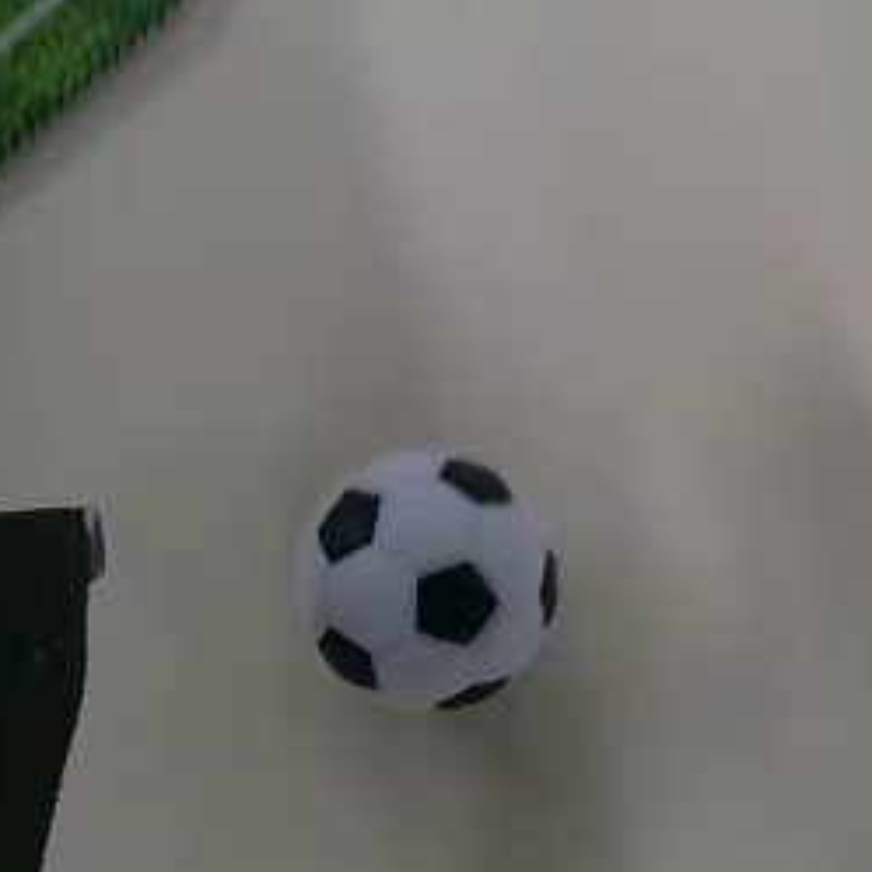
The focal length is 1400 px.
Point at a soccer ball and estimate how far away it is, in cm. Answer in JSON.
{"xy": [425, 562], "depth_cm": 12.8}
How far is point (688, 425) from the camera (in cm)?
14.9
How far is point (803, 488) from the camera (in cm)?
14.5
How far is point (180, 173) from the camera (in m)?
0.169
